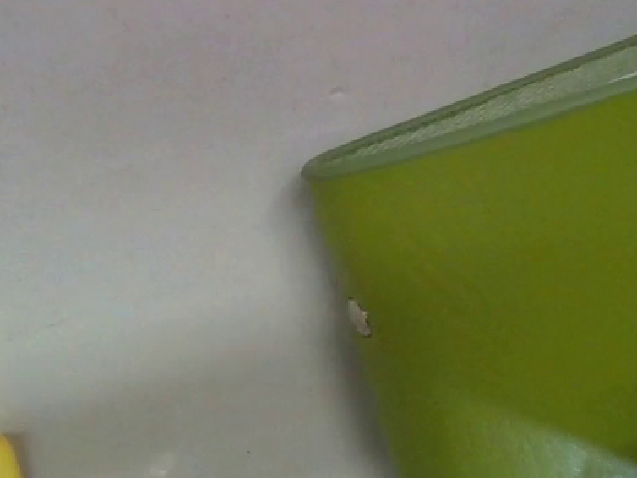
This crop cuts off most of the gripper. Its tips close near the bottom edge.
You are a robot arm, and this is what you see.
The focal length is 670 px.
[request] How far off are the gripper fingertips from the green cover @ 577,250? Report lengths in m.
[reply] 0.044 meters
